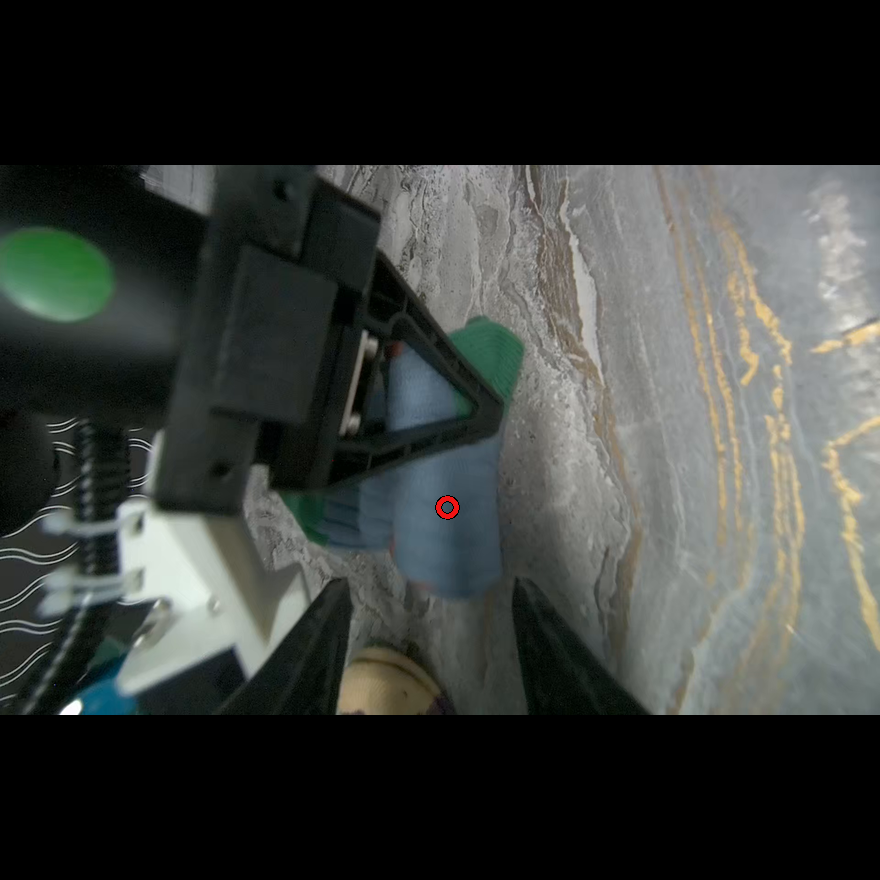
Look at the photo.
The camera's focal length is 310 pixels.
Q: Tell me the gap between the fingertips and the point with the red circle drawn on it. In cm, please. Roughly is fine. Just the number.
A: 3
